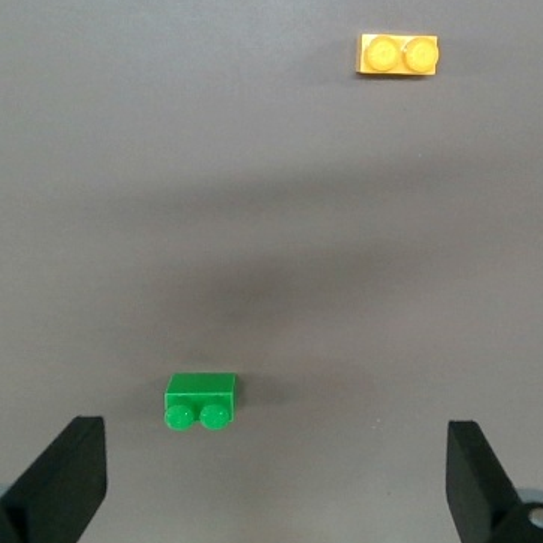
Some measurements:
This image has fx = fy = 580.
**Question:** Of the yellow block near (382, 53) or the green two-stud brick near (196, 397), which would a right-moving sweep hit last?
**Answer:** the yellow block

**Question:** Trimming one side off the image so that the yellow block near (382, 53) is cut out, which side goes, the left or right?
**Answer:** right

